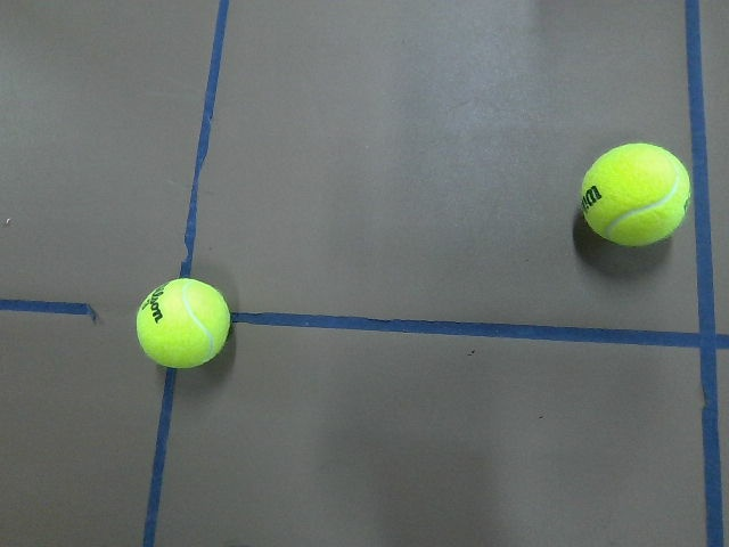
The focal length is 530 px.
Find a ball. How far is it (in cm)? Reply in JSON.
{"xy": [636, 187], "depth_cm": 33.1}
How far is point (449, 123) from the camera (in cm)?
43.1
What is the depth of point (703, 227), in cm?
37.7
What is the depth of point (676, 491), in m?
0.351
